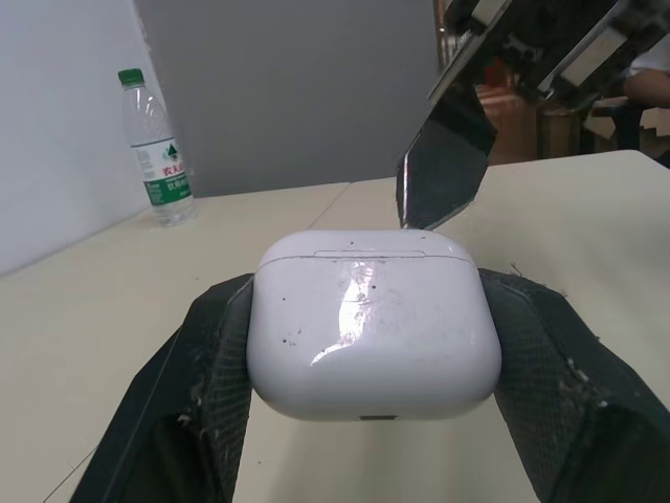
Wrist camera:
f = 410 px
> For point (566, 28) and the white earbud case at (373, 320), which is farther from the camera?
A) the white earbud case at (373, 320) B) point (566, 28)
B) point (566, 28)
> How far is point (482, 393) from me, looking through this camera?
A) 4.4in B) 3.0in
B) 3.0in
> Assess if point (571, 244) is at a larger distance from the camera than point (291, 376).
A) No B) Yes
B) Yes
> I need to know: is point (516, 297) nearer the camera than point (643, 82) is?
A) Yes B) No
A) Yes
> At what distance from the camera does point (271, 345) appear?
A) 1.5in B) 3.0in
B) 3.0in
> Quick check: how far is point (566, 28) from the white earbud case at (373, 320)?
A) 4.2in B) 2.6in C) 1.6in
A) 4.2in
